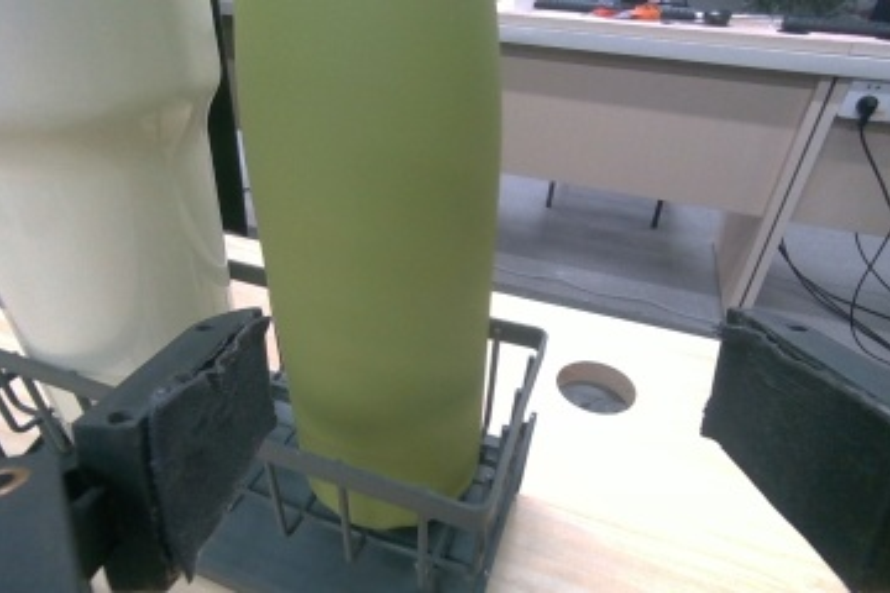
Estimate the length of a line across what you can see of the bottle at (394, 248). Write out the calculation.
Physical size ≈ 6.2 cm
Edge pixels: (263, 248), (493, 248)
Apparent size = 493 - 263 = 230 px
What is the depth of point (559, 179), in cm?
150.5
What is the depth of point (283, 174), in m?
0.13
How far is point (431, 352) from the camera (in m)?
0.15
